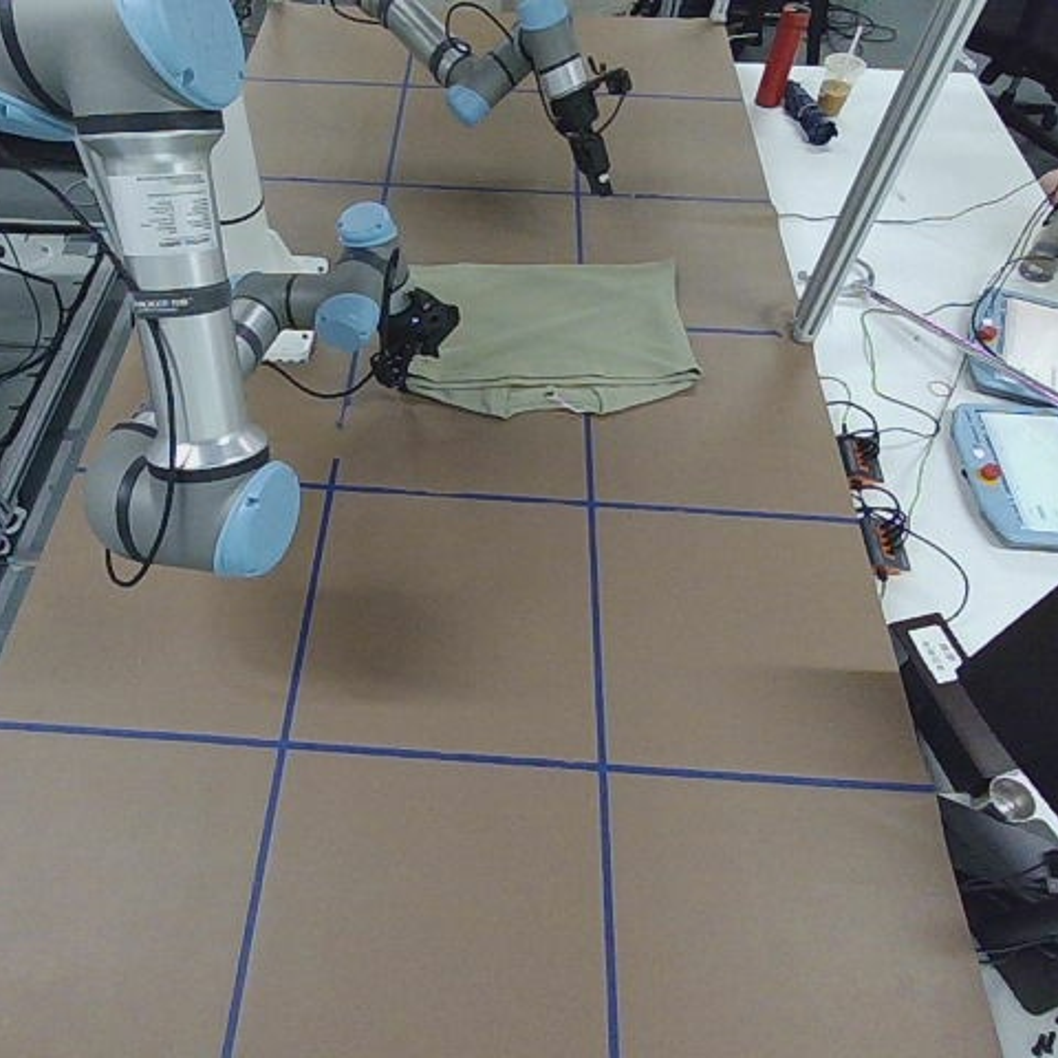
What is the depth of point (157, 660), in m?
1.086
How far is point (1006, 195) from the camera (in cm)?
185.8
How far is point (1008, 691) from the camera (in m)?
0.951
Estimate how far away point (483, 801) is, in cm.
98.1
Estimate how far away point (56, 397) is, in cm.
235.3
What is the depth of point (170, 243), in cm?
67.1
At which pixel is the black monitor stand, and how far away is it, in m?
(1043, 918), 0.897 m
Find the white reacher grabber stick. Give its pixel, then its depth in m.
(858, 287), 1.675 m
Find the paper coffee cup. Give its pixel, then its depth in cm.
(840, 69), 200.6 cm
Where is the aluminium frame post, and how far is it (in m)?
(948, 36), 1.016 m
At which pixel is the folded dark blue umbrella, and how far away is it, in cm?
(816, 126), 196.7 cm
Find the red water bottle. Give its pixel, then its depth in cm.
(790, 36), 194.3 cm
